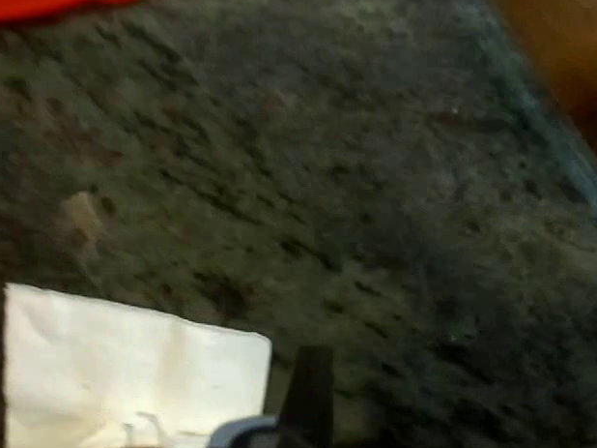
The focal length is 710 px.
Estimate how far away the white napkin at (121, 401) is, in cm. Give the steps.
Actual span ≈ 15.8 cm
Endpoints: (3, 390), (260, 414)
Span in the image = √((260 − 3)² + (414 − 390)²) = 258 px
Depth = focal length × actual span ÷ span in the image = 710 × 15.8 ÷ 258 = 43.5 cm
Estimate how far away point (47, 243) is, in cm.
40.9
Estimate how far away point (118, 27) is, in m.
0.362
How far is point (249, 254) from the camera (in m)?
0.402
